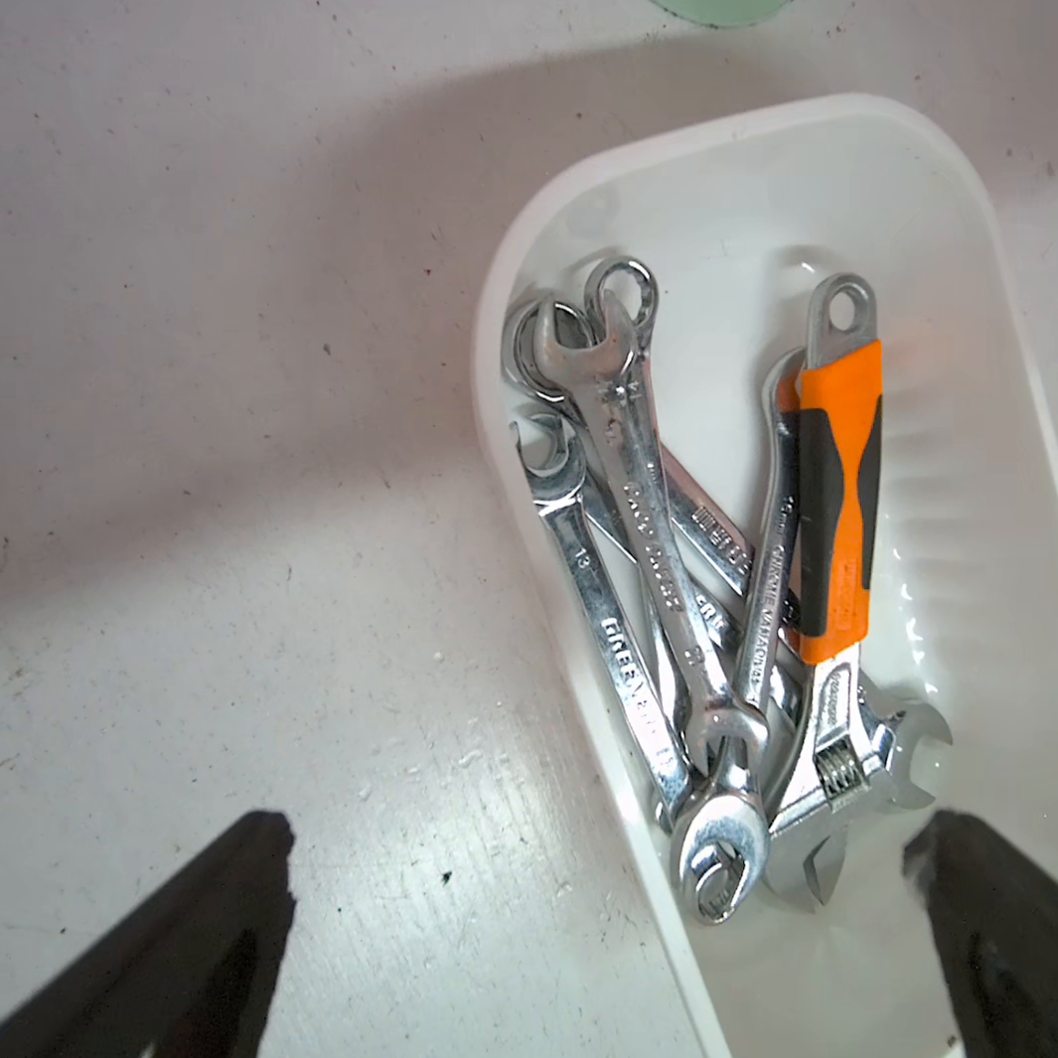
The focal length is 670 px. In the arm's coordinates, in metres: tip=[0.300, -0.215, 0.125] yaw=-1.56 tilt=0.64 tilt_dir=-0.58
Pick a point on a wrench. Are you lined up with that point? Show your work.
Wrench: at (600, 372)
Going straight down, the gripper lands at: (462, 676)
Error right in the picture ≈ 0.038 m
Error up in the picture ≈ 0.085 m
Picture right, in the arm's axes = (cos(yaw), sin(yaw)) = (cos(-1.56), sin(-1.56)) = (0.011, -1.000)
Picture up, in the arm's axes = (-sin(yaw), cos(yaw)) = (1.000, 0.011)
Move = error right · picture right + error up · picture up = 0.038 · (0.011, -1.000) + 0.085 · (1.000, 0.011) = (0.085, -0.037) m
Target = tip + move = (0.300, -0.215) + (0.085, -0.037) = (0.385, -0.252) m
Distance to move = √(0.085² + (-0.037)²) = 0.093 m
Lined up (within 0.02 m)? 0.093 ≥ 0.02, so no
